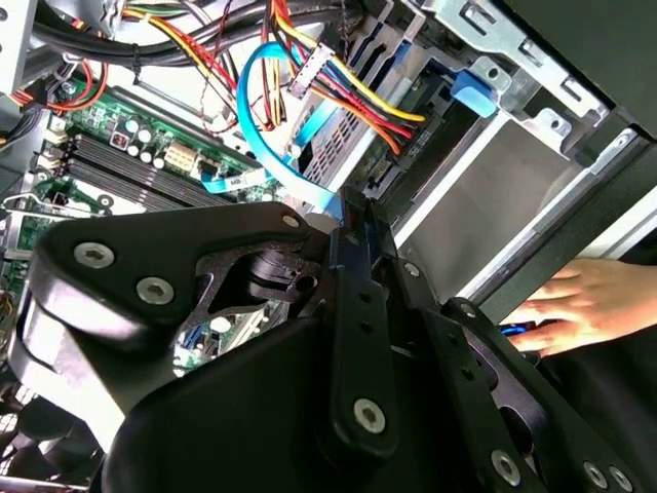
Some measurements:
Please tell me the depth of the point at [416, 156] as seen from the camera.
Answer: About 0.157 metres from the camera.
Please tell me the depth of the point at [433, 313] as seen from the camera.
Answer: About 0.102 metres from the camera.
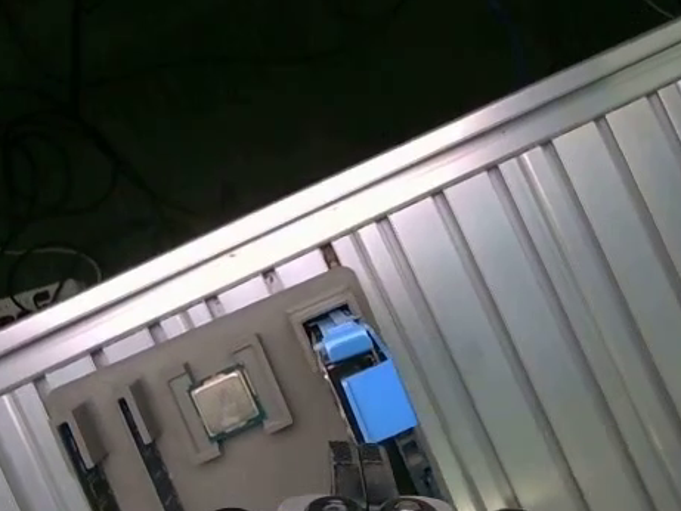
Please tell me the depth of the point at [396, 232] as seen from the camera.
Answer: About 0.377 metres from the camera.
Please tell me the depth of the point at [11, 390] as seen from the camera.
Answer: About 0.360 metres from the camera.
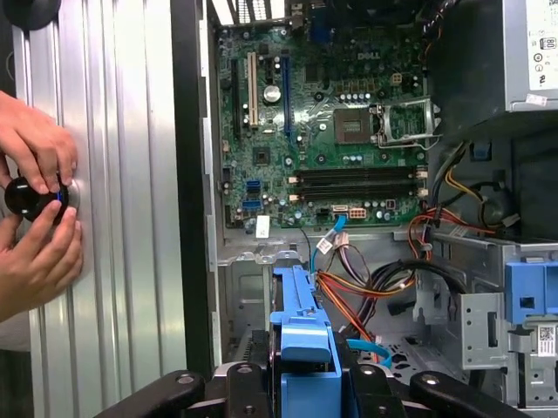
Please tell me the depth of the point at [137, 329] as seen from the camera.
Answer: About 0.447 metres from the camera.
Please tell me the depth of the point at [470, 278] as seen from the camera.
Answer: About 0.318 metres from the camera.
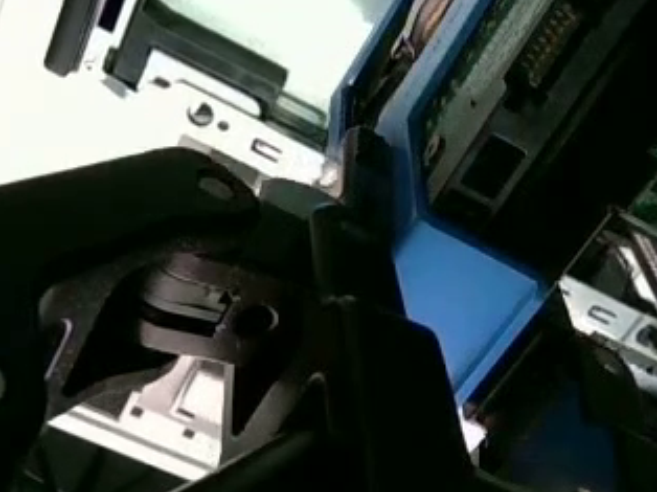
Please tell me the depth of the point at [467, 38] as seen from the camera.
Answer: About 0.154 metres from the camera.
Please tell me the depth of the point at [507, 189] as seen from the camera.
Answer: About 0.125 metres from the camera.
